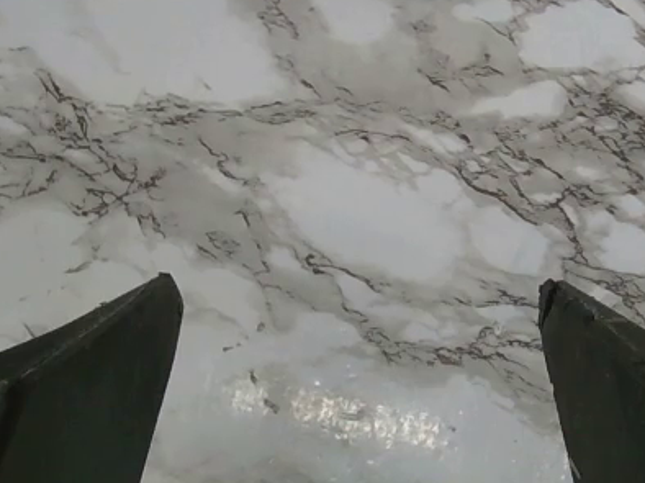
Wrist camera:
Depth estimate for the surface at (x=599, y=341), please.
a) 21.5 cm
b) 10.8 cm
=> b
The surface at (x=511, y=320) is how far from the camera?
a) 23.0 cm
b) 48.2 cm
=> a
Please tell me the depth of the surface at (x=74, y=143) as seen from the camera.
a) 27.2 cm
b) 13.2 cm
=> a
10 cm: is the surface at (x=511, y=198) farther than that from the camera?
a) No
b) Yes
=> b
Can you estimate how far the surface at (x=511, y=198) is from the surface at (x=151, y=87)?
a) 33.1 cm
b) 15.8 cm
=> b
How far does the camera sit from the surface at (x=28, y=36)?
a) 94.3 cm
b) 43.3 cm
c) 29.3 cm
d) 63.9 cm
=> c
